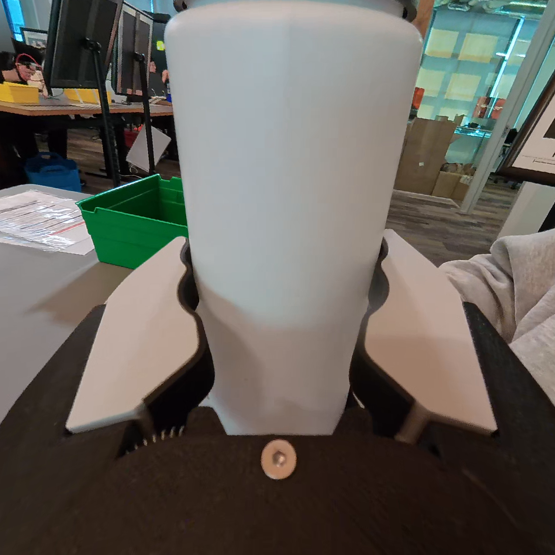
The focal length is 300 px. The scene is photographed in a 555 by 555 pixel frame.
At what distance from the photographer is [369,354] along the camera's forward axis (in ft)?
0.240

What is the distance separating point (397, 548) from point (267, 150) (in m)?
0.076

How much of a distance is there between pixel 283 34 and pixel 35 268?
1.785 feet

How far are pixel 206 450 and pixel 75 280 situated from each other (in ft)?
1.598

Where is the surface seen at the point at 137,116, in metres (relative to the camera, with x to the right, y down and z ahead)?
(-1.397, -1.629, 2.884)

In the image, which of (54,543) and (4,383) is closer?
(54,543)

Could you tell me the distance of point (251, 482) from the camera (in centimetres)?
5.0

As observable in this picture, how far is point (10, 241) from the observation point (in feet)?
1.691

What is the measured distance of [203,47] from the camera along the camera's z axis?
64mm

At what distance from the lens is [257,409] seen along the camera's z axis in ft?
0.407

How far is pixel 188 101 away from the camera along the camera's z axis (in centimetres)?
7.3

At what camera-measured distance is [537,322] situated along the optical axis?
266 millimetres

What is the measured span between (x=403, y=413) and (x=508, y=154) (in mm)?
808

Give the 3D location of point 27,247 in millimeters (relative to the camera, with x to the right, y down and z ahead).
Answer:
(-418, -54, 506)

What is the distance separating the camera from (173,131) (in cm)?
368.0

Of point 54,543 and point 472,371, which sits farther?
point 472,371

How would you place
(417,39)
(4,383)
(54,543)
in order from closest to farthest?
(54,543) → (417,39) → (4,383)
